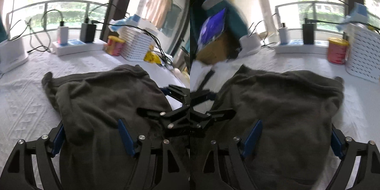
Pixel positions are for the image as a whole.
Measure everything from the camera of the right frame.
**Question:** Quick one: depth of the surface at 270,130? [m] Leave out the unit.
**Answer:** 0.109

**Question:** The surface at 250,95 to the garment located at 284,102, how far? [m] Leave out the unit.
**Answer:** 0.063

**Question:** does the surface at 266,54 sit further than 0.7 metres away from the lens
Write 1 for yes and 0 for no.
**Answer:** 0

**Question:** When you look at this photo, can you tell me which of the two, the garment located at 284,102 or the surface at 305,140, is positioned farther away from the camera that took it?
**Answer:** garment located at 284,102

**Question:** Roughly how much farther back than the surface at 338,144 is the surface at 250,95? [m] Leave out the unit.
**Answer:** 0.085

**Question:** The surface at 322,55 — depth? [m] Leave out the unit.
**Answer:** 0.232

